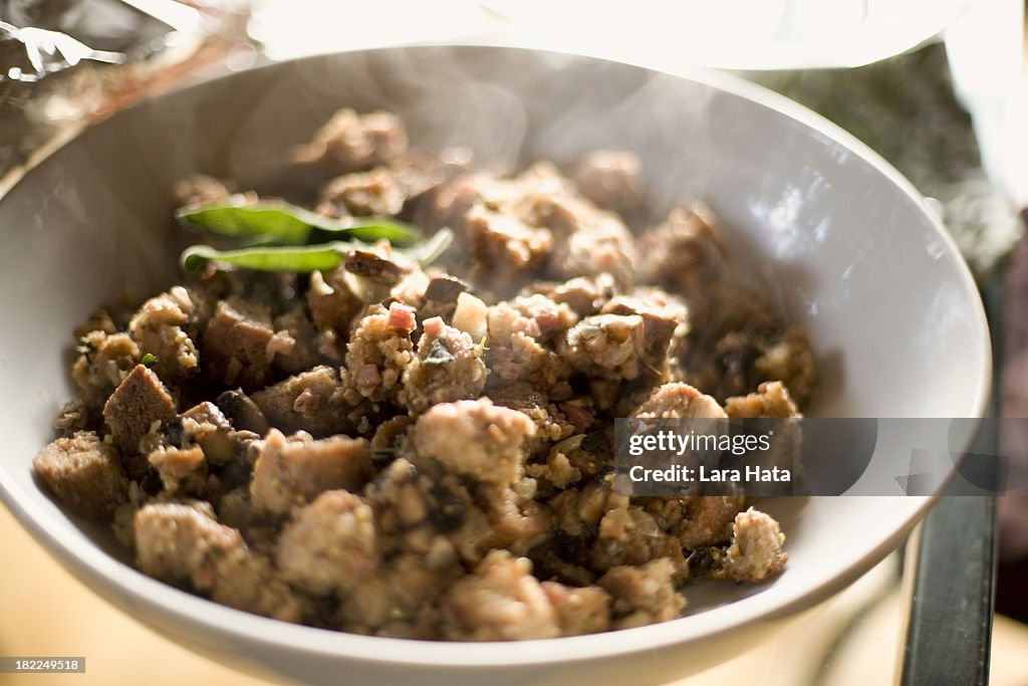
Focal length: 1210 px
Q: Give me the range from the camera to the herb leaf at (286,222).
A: It's about 0.294 m away.
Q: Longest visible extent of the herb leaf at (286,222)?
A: Around 0.060 m long.
